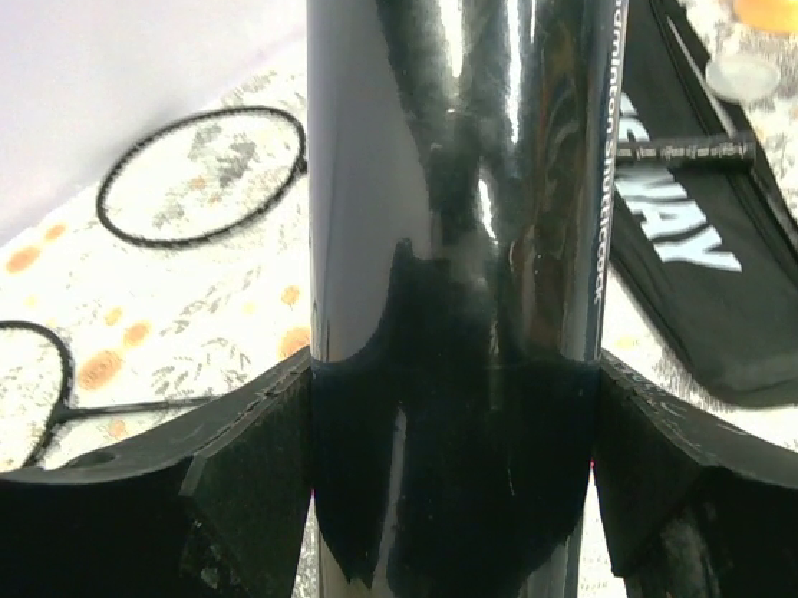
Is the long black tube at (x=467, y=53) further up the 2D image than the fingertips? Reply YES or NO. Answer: YES
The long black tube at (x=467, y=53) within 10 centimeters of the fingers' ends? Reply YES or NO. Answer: YES
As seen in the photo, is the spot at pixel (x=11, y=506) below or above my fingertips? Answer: below
